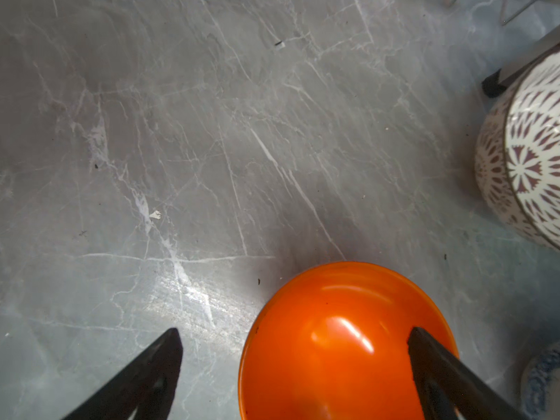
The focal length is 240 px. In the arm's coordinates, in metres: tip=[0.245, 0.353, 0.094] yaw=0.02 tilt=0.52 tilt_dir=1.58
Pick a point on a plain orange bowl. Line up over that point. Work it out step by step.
Plain orange bowl: at (330, 348)
Going straight down, the gripper lands at: (291, 284)
Error right in the picture ≈ 0.023 m
Error up in the picture ≈ -0.030 m
Picture right, in the arm's axes = (cos(yaw), sin(yaw)) = (cos(0.02), sin(0.02)) = (1.000, 0.020)
Picture up, in the arm's axes = (-sin(yaw), cos(yaw)) = (-0.020, 1.000)
Move = error right × picture right + error up × picture up = 0.023 × (1.000, 0.020) + (-0.030) × (-0.020, 1.000) = (0.024, -0.030) m
Goal = tip + move = (0.245, 0.353) + (0.024, -0.030) = (0.269, 0.323) m
Length of the move = √(0.024² + (-0.030)²) = 0.038 m
Already lined up (within 0.02 m)? 0.038 ≥ 0.02, so no
